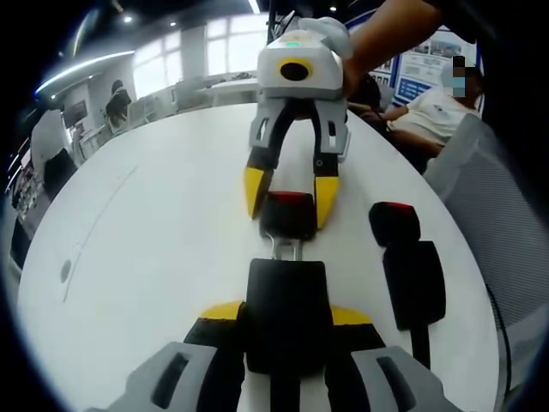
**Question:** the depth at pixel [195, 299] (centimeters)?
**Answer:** Its depth is about 12.7 cm.

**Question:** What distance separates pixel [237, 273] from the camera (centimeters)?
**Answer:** It's roughly 14.5 cm from the lens.

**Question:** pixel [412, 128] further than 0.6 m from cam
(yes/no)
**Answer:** Yes.

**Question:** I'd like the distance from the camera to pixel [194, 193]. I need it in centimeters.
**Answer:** Somewhere near 21.4 cm.

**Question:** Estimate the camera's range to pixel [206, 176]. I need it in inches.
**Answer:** It's 9.5 in away.

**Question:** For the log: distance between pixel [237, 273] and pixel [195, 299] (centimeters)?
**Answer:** Around 4.3 cm, point to point.

